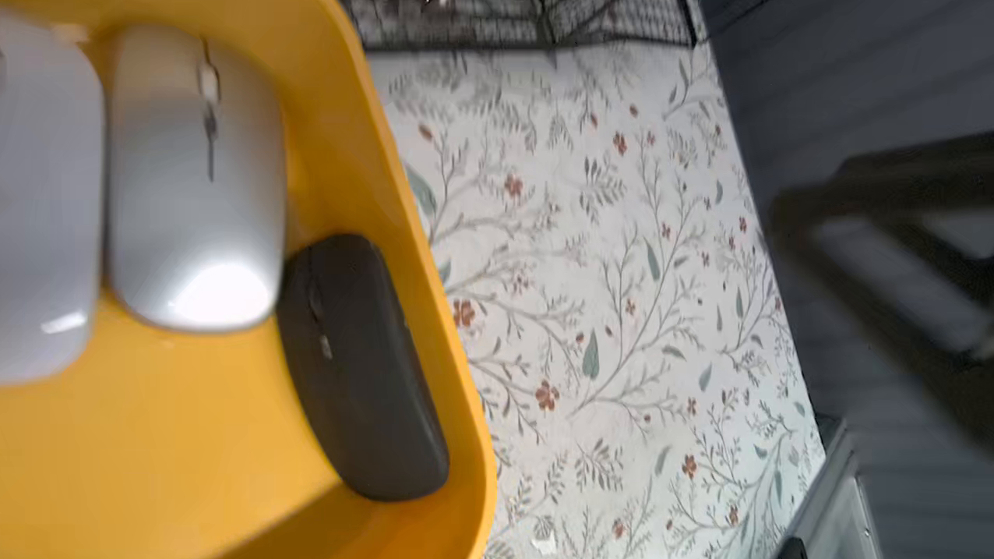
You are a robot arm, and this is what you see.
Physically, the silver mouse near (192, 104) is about 10.4 centimetres in length.
